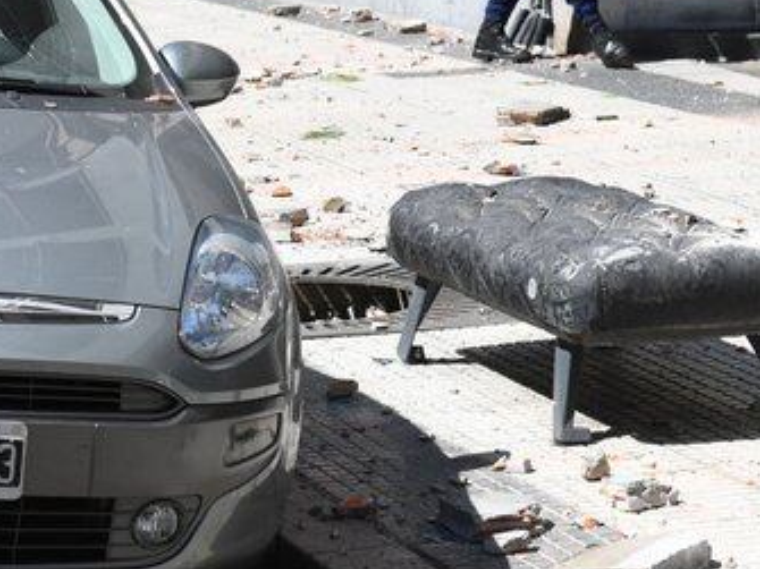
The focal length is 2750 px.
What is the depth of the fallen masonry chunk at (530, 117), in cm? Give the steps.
Edge pixels: (497, 119), (571, 115)
Actual size ≈ 32.6 cm
Size in the image = sqrt((571 - 497)^2 + (119 - 115)^2) = 74 px
Distance = focal length * actual size / size in the image = 2750 * 32.6 / 74 = 1211.5 cm
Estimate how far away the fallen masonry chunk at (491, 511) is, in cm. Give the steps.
Edge pixels: (435, 520), (546, 521)
Actual size ≈ 23.7 cm
Size in the image = sqrt((546 - 435)^2 + (521 - 520)^2) = 111 px
Distance = focal length * actual size / size in the image = 2750 * 23.7 / 111 = 587.2 cm
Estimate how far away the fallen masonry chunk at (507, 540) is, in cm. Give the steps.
Edge pixels: (483, 547), (540, 537)
Actual size ≈ 12.1 cm
Size in the image = sqrt((540 - 483)^2 + (547 - 537)^2) = 58 px
Distance = focal length * actual size / size in the image = 2750 * 12.1 / 58 = 573.7 cm
